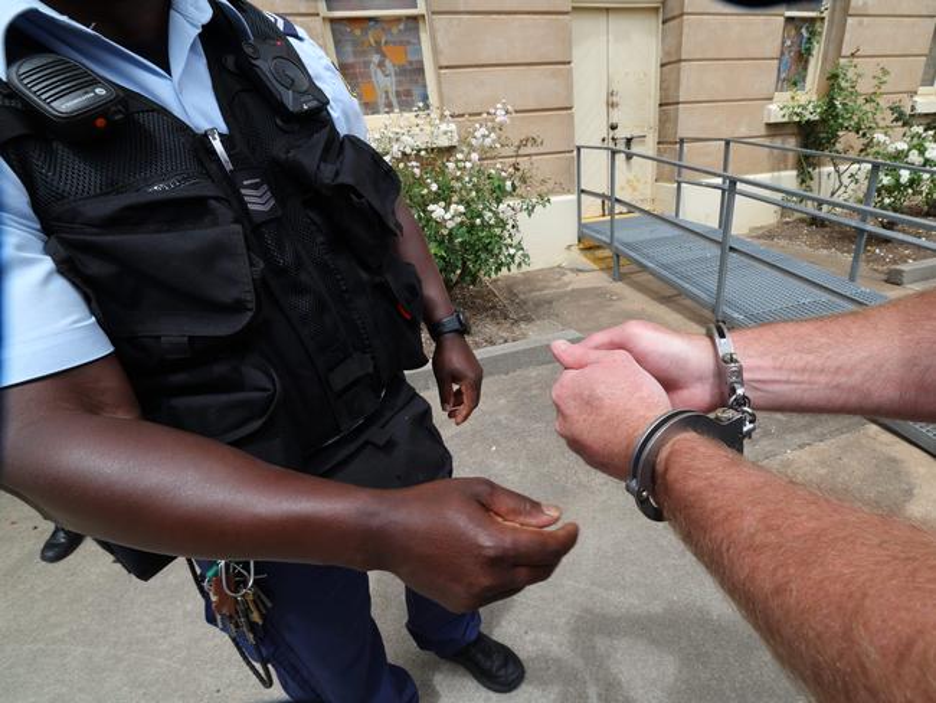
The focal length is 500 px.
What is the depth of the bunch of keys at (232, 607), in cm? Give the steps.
Edges: (225, 560), (253, 644)
Physical size ≈ 19.2 cm
Size in the image = √((253 − 225)² + (644 − 560)²) = 89 px
Distance from the camera = focal length × physical size / size in the image = 500 × 19.2 / 89 = 107.9 cm
